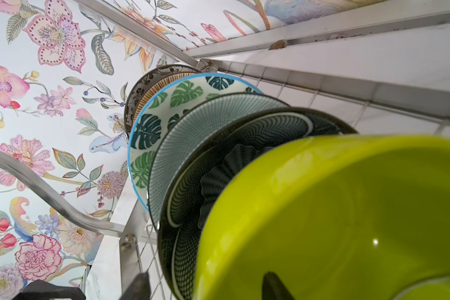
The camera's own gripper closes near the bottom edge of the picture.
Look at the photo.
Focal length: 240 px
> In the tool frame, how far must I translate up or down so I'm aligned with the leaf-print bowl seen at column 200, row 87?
5.0 cm up
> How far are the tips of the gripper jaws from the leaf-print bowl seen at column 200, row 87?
11.8 cm
